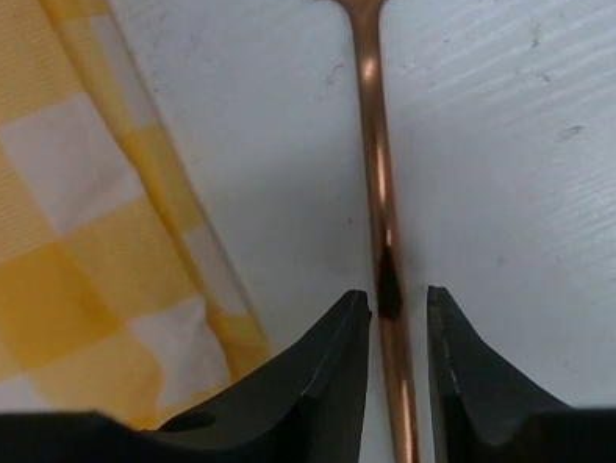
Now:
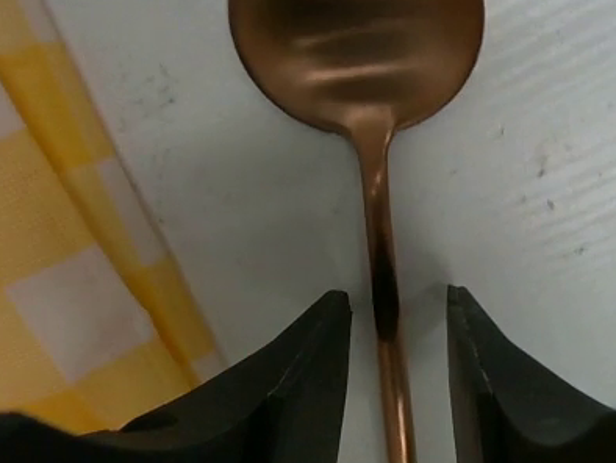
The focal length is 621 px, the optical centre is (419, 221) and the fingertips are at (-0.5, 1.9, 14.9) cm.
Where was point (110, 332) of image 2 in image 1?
[98, 187]
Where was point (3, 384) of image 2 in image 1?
out of view
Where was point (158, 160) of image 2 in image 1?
[153, 28]
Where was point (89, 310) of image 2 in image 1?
[78, 162]
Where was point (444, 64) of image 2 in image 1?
out of view
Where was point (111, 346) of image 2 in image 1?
[100, 201]
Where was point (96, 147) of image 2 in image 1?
[91, 3]
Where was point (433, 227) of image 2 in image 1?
[428, 106]
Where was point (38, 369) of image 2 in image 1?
[26, 218]
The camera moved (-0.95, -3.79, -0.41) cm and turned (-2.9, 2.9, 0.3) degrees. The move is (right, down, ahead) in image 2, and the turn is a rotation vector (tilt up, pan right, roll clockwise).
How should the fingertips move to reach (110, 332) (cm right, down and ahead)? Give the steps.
Same point in image 1: (98, 187)
Lens distortion: small
Corrected for the turn = (98, 187) rotated by (2.9, -2.9, -0.3) degrees = (55, 156)
Parallax in y = 156 - 332 = -176 px
Pixels from centre = 156 - 221 = -65 px
Depth = (focal length * move down - pixels from centre * move ahead) / parallax = (621 * (-3.79) - (-65) * (-0.41)) / (-176) = (-2353.59 - 26.65) / (-176) = -2380.24 / (-176) = 13.5 cm
Right of the camera = (x - centre x) * depth / focal length = (110 - 419) * 13.5 / 621 = -6.7 cm
Down from the camera = (y - centre y) * depth / focal length = (332 - 221) * 13.5 / 621 = 2.4 cm
From the fingertips = (right, down, depth) - fingertips = (-6.7, 2.4, 13.5) - (-0.5, 1.9, 14.9) = (-6.2, 0.5, -1.4) cm
Is that point where the fingertips would close? no
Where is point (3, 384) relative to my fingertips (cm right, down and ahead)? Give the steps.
Same point in image 1: out of view, so can't triangulate
Estimated depth ~ 13.6 cm
Right of the camera = (x - centre x) * depth / focal length = (3 - 419) * 13.6 / 621 = -9.1 cm
Down from the camera = (y - centre y) * depth / focal length = (384 - 221) * 13.6 / 621 = 3.6 cm
From the fingertips = (right, down, depth) - fingertips = (-9.1, 3.6, 13.6) - (-0.5, 1.9, 14.9) = (-8.6, 1.7, -1.3) cm
Is that point where the fingertips would close? no
